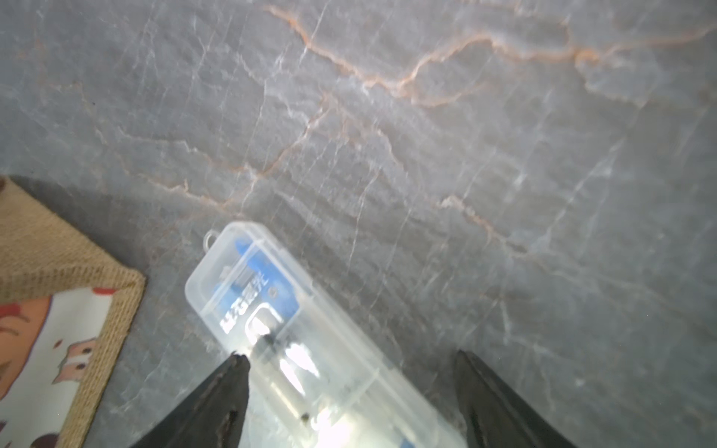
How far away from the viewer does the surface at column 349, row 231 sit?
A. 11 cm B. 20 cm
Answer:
A.
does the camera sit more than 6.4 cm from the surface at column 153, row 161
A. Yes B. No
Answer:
A.
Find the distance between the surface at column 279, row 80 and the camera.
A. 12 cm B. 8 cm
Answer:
A.
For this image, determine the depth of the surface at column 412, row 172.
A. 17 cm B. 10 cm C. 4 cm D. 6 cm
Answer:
B.
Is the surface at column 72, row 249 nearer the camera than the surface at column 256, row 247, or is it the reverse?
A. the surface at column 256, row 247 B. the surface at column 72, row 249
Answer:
A.
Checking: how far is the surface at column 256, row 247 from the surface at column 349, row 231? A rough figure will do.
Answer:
4 cm
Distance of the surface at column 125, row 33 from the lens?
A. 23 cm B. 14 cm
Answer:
B.
